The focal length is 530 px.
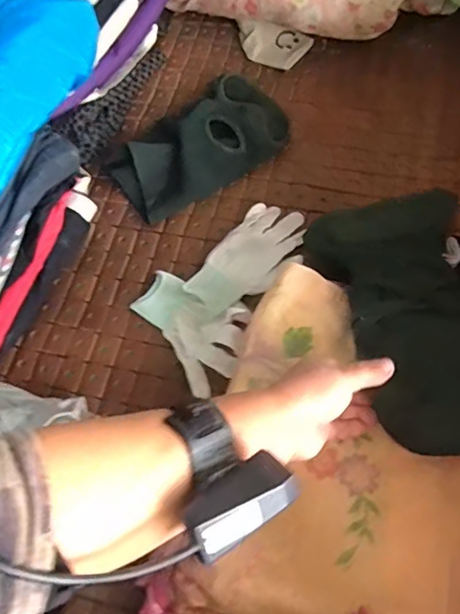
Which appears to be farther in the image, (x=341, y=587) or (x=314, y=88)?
(x=314, y=88)

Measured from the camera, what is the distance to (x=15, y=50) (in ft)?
1.65

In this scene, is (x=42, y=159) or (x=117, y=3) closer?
(x=42, y=159)

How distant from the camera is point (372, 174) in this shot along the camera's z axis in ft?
2.35

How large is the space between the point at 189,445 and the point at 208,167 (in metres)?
0.47

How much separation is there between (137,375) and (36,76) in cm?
34.0

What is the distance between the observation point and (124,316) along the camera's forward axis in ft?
2.17

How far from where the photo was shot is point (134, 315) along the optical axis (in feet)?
2.17

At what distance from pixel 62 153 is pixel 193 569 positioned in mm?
464

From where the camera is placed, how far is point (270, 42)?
800mm

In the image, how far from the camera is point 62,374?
642 millimetres

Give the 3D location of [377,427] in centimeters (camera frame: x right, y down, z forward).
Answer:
(14.1, 11.2, 50.7)

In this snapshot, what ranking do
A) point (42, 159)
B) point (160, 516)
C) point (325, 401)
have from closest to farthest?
point (160, 516) → point (325, 401) → point (42, 159)

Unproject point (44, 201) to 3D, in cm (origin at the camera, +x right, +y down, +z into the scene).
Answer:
(-22.4, -13.1, 63.9)

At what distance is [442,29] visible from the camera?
0.79m

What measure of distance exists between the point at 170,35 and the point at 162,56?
0.182 ft

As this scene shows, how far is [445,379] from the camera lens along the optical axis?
502 mm

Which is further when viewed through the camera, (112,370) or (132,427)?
(112,370)

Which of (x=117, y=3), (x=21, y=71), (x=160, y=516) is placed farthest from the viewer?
(x=117, y=3)

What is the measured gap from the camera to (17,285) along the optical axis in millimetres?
632

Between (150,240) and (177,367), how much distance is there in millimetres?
180

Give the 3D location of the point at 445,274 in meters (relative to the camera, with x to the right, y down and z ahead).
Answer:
(0.231, -0.036, 0.555)
